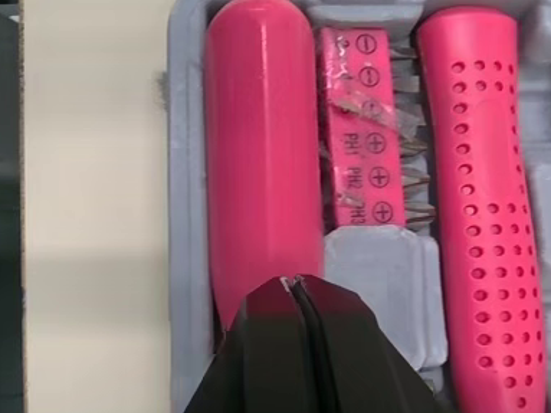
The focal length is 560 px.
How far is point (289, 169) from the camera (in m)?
0.110
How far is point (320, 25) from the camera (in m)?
0.125
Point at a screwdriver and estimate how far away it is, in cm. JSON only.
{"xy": [468, 43], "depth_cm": 12.4}
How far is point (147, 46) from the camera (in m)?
0.142
